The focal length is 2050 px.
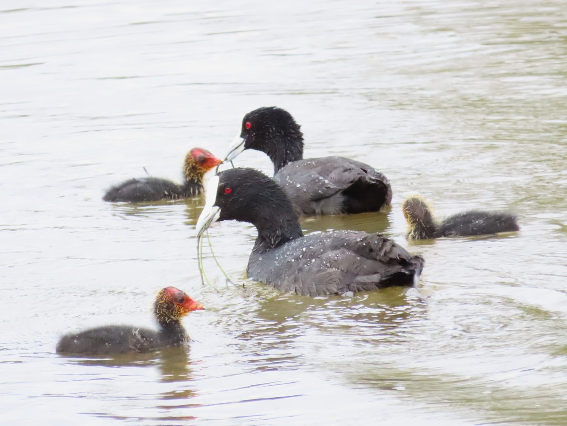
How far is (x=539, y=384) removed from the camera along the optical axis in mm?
10391

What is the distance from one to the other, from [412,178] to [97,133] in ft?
23.6

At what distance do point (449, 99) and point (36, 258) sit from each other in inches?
472

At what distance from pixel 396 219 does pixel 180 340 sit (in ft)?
20.9

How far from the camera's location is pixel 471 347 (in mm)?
11758

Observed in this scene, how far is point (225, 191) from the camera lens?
1645 centimetres

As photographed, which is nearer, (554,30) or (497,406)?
(497,406)

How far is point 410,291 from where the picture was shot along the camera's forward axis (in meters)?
14.1

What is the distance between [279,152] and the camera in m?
21.4

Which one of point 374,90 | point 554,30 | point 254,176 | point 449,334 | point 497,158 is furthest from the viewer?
point 554,30

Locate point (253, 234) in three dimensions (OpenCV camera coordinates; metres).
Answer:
(-0.27, 0.19, 18.66)

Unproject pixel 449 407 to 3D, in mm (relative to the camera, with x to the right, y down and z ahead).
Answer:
(805, 947, 9977)

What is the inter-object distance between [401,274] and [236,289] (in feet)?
5.53

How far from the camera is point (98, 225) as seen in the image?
1966cm

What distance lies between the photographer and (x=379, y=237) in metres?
14.2

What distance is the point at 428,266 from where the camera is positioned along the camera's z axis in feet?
50.7

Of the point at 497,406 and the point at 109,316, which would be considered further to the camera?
the point at 109,316

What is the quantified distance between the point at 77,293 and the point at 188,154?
742 cm

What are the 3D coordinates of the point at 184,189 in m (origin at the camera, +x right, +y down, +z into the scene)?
(-1.07, -0.26, 22.27)

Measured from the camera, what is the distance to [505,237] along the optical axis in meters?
16.7

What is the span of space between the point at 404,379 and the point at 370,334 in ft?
5.92

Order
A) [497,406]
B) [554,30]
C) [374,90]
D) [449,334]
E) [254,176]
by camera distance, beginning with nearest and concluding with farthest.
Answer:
1. [497,406]
2. [449,334]
3. [254,176]
4. [374,90]
5. [554,30]

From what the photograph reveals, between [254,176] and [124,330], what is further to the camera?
[254,176]
